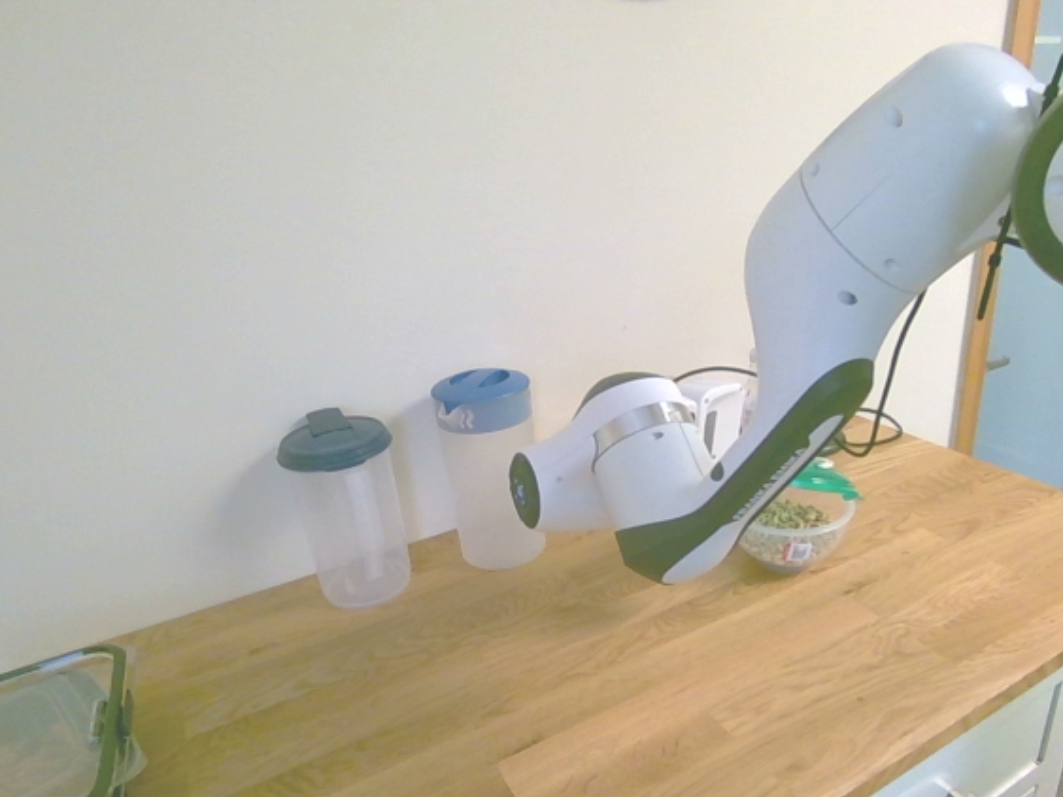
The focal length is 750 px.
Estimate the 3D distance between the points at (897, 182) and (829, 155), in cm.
4.8
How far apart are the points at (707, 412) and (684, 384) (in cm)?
3.7
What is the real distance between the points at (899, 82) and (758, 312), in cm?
14.8
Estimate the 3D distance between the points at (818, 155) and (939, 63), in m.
0.076
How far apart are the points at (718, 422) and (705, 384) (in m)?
0.043
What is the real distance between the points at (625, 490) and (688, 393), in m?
0.188
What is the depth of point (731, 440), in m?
0.789
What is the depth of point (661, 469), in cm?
58.7
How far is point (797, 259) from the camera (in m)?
0.447
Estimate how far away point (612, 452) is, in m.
0.607
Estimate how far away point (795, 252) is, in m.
0.447
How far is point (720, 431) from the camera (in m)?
0.775
